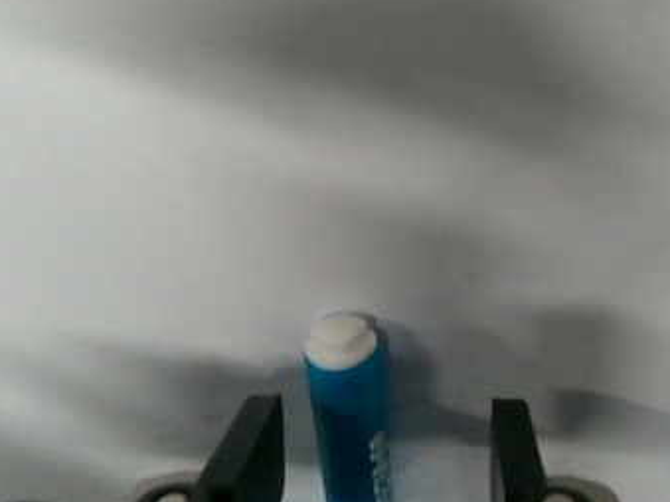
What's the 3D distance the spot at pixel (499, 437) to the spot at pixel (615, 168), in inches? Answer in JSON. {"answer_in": 2}
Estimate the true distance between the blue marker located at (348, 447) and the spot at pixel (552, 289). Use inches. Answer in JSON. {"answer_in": 2}
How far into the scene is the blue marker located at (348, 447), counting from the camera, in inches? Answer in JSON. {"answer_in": 7}
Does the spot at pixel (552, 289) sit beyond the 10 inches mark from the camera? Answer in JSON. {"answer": false}
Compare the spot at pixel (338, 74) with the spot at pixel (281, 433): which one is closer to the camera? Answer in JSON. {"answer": "spot at pixel (338, 74)"}
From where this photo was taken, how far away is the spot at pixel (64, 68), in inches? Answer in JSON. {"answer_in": 6}
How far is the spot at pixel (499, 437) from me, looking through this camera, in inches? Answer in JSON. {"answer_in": 6}
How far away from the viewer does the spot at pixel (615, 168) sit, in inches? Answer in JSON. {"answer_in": 6}
